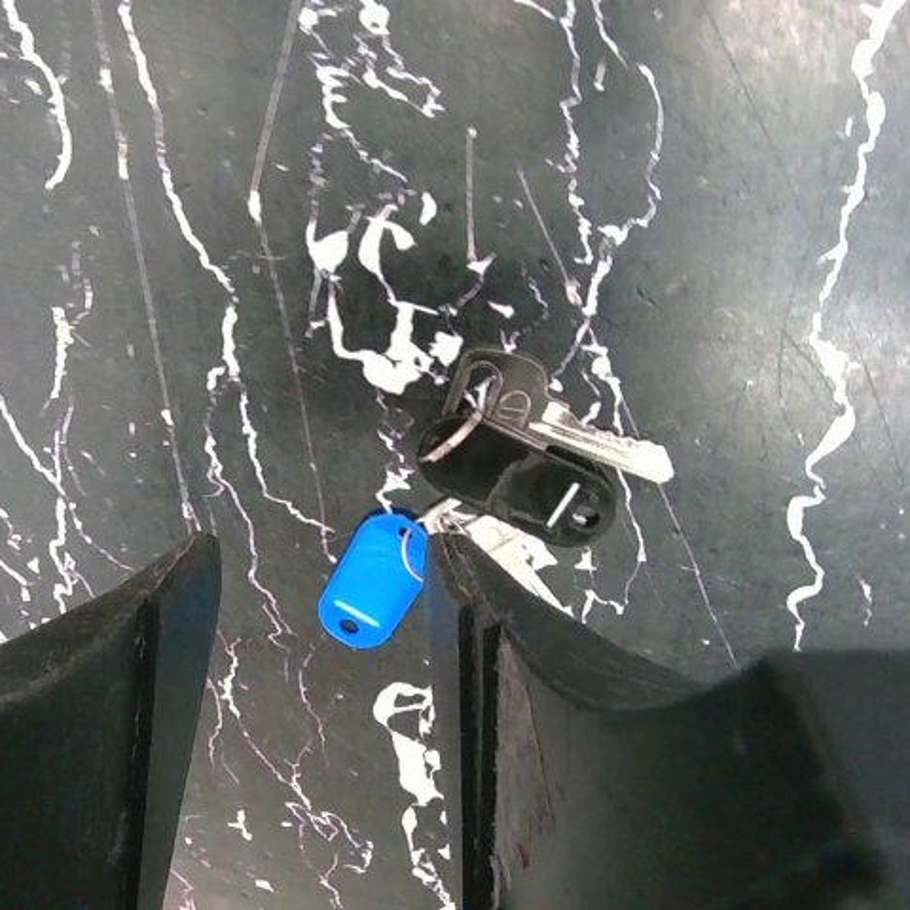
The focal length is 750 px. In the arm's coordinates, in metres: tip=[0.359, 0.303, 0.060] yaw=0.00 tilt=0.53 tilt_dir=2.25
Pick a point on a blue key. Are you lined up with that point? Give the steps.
Blue key: pixel (374, 586)
Where the gripper would land: (385, 452)
Offset right in the picture ≈ -0.001 m
Offset up in the picture ≈ -0.038 m
Picture right, in the arm's axes = (cos(yaw), sin(yaw)) = (cos(0.00), sin(0.00)) = (1.000, 0.000)
Picture up, in the arm's axes = (-sin(yaw), cos(yaw)) = (0.000, 1.000)
Move = offset right × picture right + offset up × picture up = -0.001 × (1.000, 0.000) + (-0.038) × (0.000, 1.000) = (-0.001, -0.038) m
Target = tip + move = (0.359, 0.303) + (-0.001, -0.038) = (0.358, 0.265) m
Length of the move = √((-0.001)² + (-0.038)²) = 0.038 m
Lined up (within 0.02 m)? 0.038 ≥ 0.02, so no
